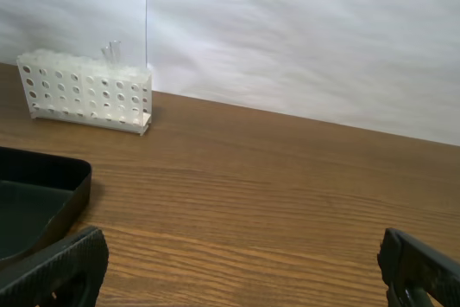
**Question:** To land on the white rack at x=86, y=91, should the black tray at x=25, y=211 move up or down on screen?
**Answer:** Up.

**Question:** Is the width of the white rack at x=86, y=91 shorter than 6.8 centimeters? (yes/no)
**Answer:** No.

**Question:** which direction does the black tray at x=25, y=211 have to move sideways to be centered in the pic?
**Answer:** Right.

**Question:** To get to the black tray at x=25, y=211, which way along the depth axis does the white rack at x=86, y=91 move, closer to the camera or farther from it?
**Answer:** Closer.

